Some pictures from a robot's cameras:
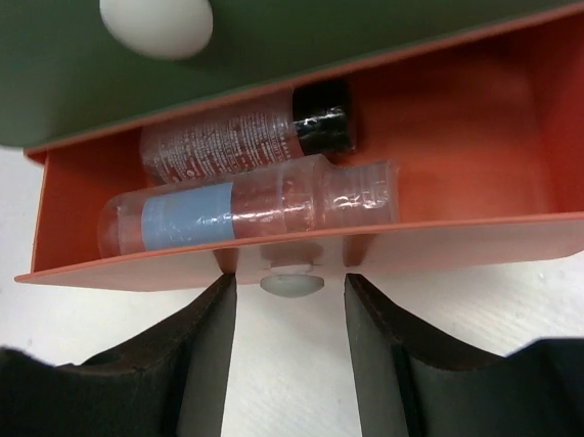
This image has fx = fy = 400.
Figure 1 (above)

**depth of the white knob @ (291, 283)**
I'd say 157 millimetres.

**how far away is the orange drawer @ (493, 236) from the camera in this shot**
110 millimetres or so.

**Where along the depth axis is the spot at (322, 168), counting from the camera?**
I'd say 149 millimetres.

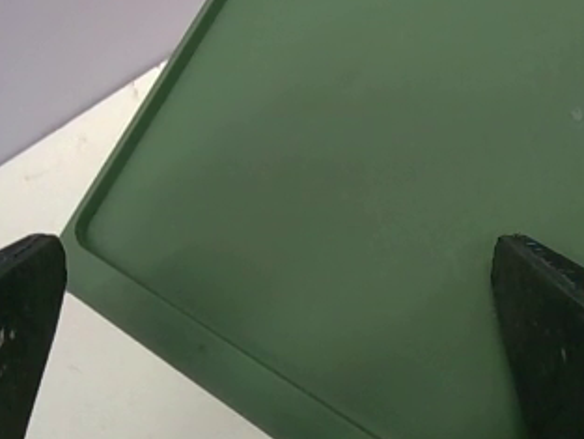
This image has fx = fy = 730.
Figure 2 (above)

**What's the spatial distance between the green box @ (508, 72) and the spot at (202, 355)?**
95 millimetres or so.

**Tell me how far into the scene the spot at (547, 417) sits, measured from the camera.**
123 millimetres or so.

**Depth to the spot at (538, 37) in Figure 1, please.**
About 141 millimetres from the camera.

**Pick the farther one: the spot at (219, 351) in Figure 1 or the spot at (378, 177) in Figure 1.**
The spot at (378, 177) in Figure 1 is farther.

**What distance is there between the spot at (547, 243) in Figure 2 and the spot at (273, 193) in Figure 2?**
63 millimetres

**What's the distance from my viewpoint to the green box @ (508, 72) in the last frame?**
163 millimetres, roughly.

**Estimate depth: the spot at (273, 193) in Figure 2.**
Its depth is about 174 millimetres.

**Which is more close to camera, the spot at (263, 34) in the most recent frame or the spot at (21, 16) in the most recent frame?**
The spot at (263, 34) in the most recent frame sits closer.

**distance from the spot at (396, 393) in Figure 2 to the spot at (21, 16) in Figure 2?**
The distance is about 314 millimetres.

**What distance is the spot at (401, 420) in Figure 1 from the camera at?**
That's 73 millimetres.

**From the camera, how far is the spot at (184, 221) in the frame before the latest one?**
About 151 millimetres from the camera.

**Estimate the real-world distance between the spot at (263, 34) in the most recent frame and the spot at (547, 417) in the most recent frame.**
Around 114 millimetres, point to point.

